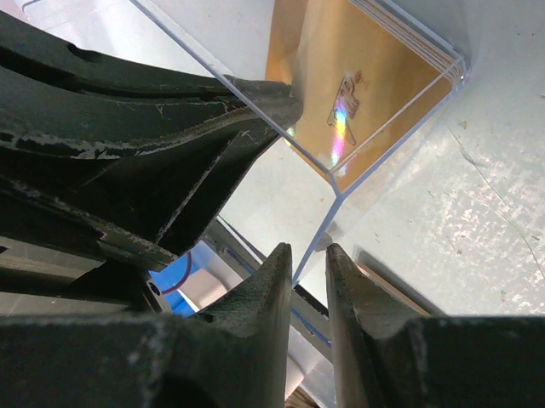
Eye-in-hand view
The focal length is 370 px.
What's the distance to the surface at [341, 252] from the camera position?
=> 12.6 cm
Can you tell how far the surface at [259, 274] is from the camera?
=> 10.5 cm
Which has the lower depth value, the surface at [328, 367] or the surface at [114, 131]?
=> the surface at [114, 131]
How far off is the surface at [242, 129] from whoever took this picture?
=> 13.6 cm
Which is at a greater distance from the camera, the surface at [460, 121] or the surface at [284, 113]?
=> the surface at [284, 113]
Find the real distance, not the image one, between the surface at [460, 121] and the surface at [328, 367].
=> 46.0 cm
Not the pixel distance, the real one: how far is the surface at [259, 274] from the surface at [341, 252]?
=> 3.5 cm
